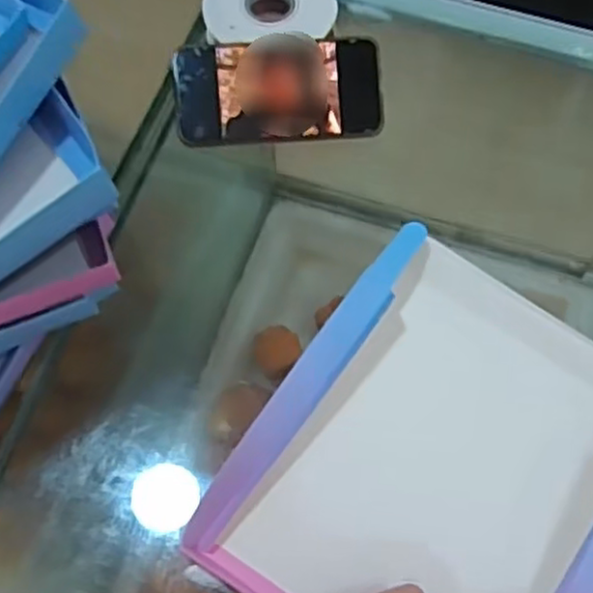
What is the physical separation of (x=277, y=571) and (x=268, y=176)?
594mm

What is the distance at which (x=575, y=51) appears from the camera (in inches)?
24.72

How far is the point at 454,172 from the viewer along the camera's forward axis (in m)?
1.571

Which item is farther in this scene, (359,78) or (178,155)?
(178,155)

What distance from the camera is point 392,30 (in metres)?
1.468

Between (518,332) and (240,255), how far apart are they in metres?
0.479

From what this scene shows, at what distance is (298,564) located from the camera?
0.457m

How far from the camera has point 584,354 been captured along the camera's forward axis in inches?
19.14

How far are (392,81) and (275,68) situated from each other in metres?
0.986

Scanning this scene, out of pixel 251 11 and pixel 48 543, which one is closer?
pixel 251 11

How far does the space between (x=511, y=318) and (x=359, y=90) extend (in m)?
0.221

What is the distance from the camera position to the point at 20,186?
423 millimetres

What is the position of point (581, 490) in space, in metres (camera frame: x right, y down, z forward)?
(0.193, 0.130, 0.449)

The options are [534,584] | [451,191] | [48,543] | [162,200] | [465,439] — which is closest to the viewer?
[534,584]

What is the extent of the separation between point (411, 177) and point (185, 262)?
850 millimetres

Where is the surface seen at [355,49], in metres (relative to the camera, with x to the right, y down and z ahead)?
(0.048, -0.189, 0.586)

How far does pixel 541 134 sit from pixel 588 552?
125.7 centimetres

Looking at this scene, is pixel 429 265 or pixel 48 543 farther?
pixel 48 543

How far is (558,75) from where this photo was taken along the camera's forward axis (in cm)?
147.9

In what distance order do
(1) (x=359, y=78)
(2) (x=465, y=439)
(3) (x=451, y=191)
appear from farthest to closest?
(3) (x=451, y=191), (1) (x=359, y=78), (2) (x=465, y=439)

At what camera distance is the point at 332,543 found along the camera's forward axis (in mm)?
466

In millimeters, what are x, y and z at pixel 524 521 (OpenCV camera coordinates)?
(155, 152, 451)

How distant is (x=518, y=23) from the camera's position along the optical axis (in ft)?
2.083
